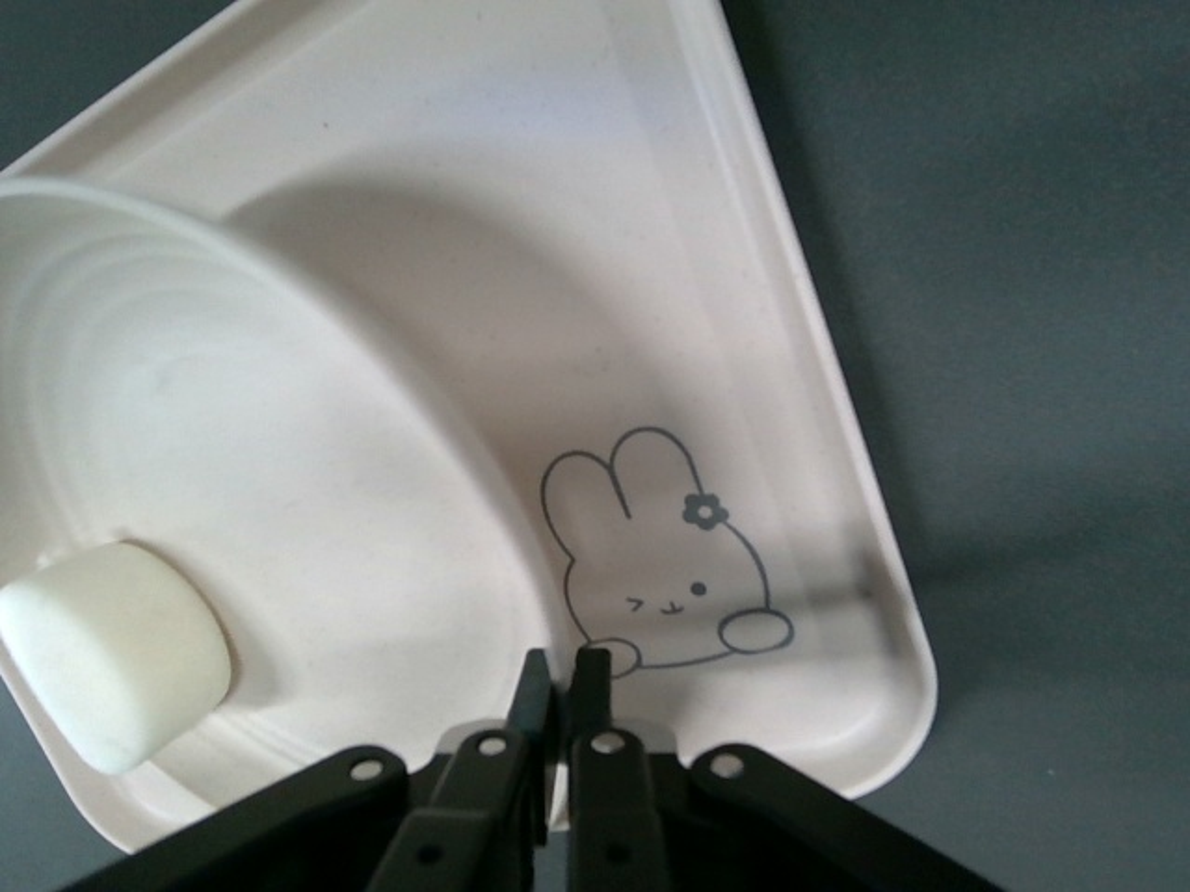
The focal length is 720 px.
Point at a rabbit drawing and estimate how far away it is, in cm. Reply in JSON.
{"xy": [661, 577], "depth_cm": 17.5}
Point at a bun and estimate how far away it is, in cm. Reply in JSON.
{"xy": [118, 653], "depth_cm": 17.5}
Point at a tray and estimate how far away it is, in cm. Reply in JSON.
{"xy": [744, 354], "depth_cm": 15.5}
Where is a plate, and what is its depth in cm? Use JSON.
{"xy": [279, 484], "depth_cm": 17.8}
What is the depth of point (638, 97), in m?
0.15
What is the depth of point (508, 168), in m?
0.16
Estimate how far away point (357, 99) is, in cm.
16.4
